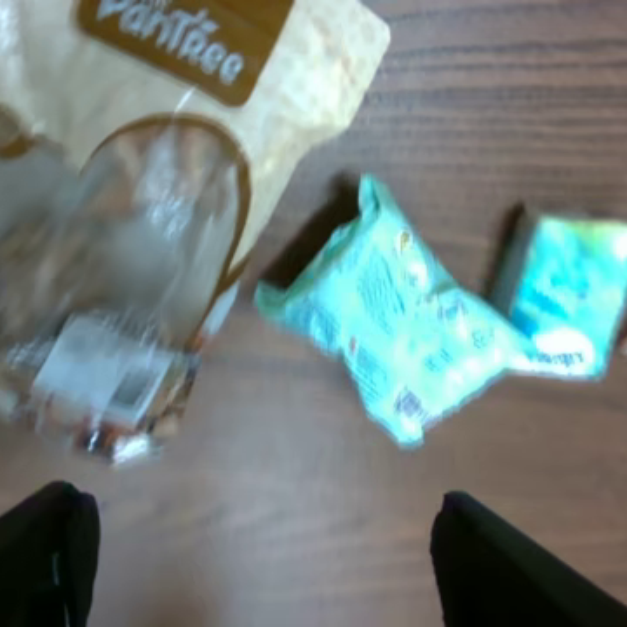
(1) Relative to where the hand is now, is the teal packet @ [356, 288] left or right?
Solution: Right!
(2) remaining TCP advance to the teal packet @ [356, 288]?
Solution: 0.142m or so.
